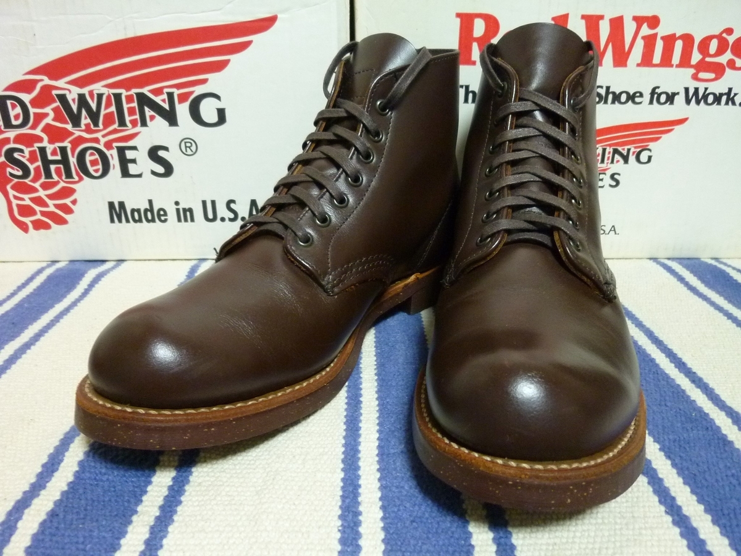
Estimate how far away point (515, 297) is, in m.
0.238
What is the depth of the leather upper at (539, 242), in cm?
28.9
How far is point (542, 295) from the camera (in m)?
0.238
